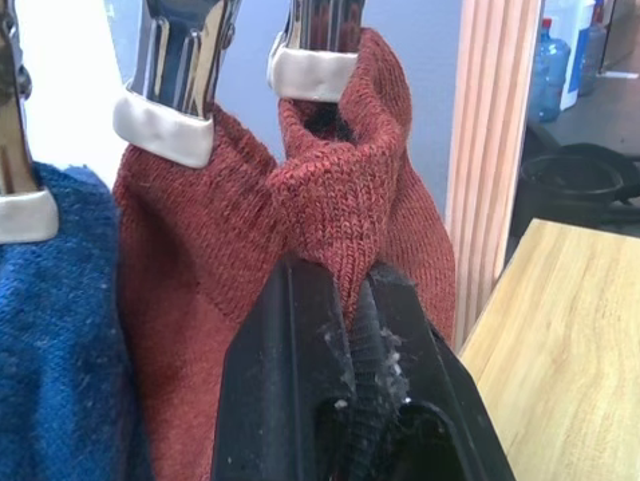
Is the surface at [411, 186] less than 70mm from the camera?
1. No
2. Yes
1.
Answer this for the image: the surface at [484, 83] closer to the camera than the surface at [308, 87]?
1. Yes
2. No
2.
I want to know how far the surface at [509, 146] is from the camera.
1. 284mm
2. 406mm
2.
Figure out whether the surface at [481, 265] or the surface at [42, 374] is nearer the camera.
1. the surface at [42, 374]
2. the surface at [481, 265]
1.
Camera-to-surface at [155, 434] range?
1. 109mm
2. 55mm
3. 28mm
1.
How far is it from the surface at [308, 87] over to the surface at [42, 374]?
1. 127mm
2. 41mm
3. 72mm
3.
